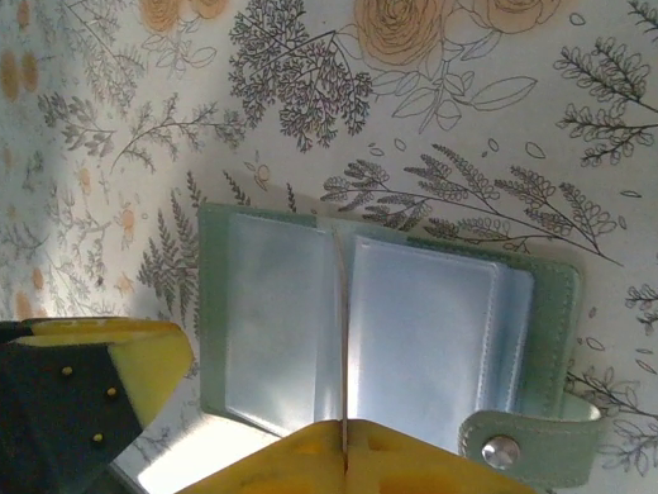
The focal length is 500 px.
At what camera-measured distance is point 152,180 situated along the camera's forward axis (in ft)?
0.930

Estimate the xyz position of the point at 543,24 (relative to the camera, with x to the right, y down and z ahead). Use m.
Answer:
(0.062, -0.064, 0.142)

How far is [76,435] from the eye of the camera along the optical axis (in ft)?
0.580

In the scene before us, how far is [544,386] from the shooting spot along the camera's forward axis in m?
0.151

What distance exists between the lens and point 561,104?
14.2cm

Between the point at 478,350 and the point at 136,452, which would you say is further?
the point at 136,452

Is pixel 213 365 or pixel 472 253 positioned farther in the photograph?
pixel 213 365

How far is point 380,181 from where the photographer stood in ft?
0.609

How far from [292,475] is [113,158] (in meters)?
0.284

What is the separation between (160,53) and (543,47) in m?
0.198

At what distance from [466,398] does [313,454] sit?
97 millimetres

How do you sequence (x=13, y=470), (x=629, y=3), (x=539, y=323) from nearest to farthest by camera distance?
(x=629, y=3) → (x=539, y=323) → (x=13, y=470)

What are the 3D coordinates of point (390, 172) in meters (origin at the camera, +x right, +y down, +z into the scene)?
(0.023, -0.027, 0.182)

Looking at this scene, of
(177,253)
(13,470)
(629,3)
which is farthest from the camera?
(177,253)

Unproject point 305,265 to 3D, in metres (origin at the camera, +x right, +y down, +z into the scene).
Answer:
(-0.009, 0.008, 0.202)

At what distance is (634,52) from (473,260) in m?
0.071

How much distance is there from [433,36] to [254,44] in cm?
8.8

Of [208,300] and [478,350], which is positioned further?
[208,300]

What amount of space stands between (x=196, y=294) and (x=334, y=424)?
7.82 inches

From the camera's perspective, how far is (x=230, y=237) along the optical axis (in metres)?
0.233

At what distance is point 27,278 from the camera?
433 mm

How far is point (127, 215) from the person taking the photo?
0.308m

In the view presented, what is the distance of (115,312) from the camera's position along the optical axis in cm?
33.7
